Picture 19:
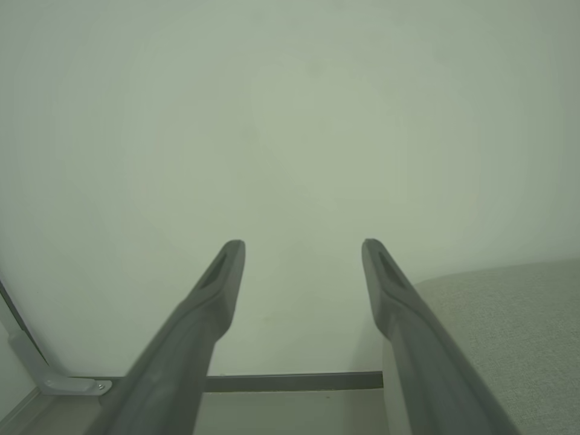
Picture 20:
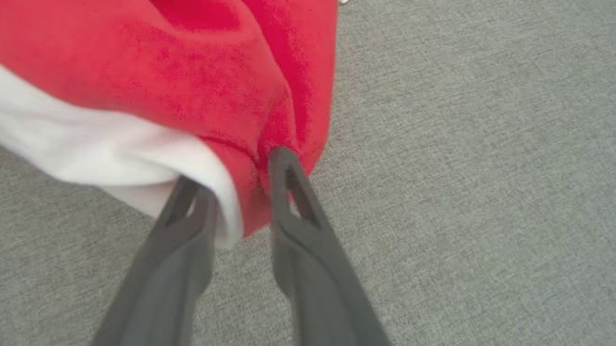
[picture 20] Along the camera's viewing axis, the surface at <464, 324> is 16 centimetres out.
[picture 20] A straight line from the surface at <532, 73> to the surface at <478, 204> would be 8 centimetres long.
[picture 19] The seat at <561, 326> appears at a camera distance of 28 centimetres.
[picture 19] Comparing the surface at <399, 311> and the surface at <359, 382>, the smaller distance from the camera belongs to the surface at <399, 311>.
